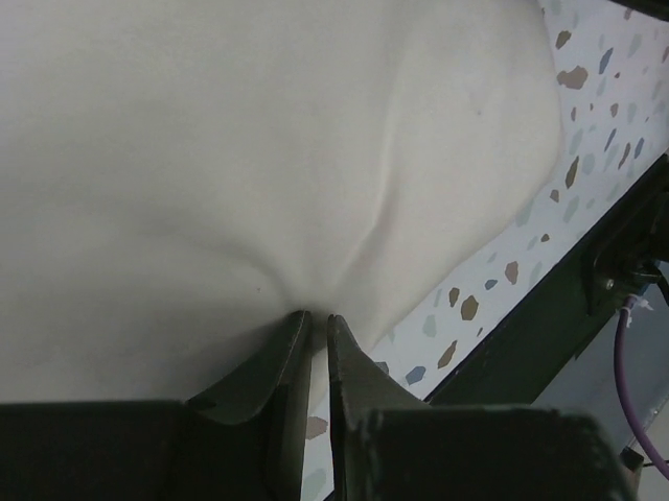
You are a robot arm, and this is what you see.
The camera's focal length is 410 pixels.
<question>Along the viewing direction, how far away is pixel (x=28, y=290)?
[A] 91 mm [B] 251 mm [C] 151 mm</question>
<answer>A</answer>
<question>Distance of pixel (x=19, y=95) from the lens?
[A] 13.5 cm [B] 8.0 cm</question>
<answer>B</answer>
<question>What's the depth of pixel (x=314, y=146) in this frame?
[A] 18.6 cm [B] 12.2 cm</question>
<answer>B</answer>
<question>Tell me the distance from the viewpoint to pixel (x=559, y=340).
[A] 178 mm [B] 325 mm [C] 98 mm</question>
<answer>B</answer>
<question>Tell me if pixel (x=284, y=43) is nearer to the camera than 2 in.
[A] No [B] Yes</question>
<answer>A</answer>
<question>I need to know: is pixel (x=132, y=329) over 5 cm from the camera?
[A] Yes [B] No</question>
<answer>A</answer>
